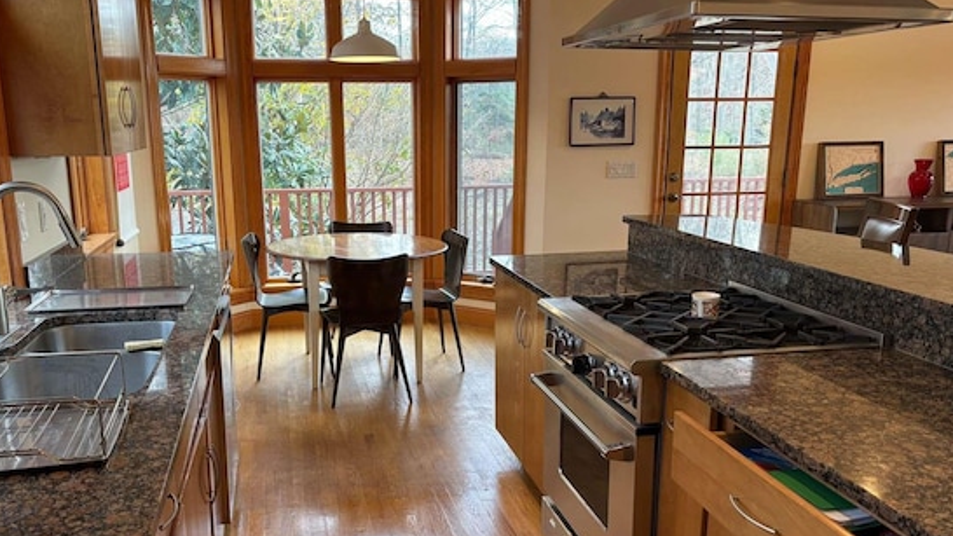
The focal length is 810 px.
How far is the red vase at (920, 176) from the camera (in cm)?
560.2
